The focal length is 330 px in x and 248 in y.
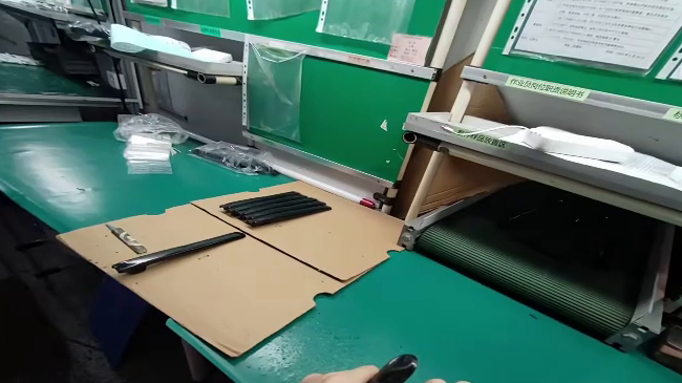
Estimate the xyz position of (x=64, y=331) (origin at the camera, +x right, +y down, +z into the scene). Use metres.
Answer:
(-1.157, 0.777, 1.369)

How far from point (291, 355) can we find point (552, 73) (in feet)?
2.384

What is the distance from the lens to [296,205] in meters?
0.897

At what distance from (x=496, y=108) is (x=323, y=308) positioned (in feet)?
2.087

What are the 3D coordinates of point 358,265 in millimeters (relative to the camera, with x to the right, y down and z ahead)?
(35, 197, 646)

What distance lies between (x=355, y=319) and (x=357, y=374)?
288mm

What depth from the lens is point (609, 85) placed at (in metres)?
0.544

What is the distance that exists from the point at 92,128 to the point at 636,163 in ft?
5.770

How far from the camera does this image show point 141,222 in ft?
4.300

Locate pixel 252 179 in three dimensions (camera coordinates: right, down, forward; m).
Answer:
(-0.271, -0.041, 1.084)

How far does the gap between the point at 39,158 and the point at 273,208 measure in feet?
2.563

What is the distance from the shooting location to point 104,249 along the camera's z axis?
63.1cm

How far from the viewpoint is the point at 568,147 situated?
49.4 cm

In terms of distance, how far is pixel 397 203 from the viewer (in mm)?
937

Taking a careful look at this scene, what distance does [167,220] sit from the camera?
1.341m

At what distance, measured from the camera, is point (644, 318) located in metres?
0.478

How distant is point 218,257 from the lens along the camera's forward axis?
0.635 meters

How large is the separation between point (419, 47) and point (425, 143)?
286 millimetres
